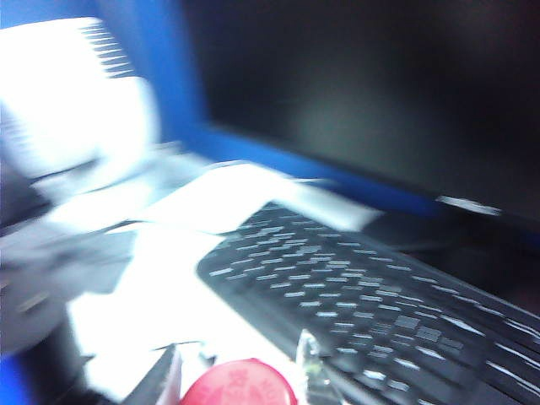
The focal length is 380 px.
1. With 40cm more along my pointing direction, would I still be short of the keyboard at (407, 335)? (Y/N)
N
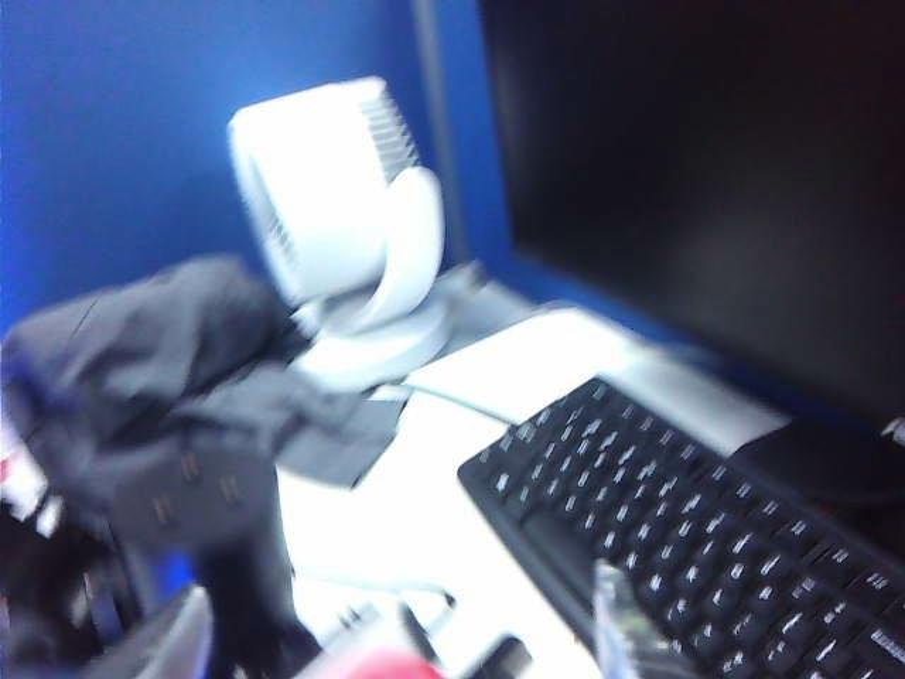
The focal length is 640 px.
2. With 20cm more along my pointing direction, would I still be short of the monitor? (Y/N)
Y
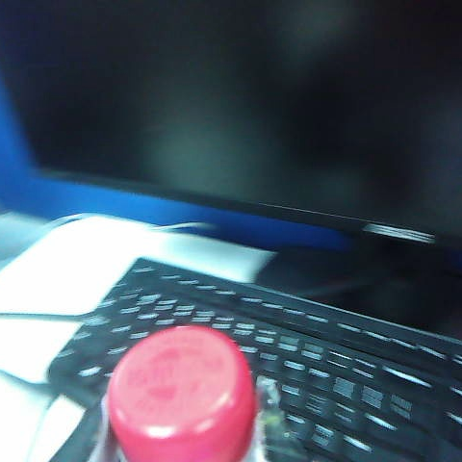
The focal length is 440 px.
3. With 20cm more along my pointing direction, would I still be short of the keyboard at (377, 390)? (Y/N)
N
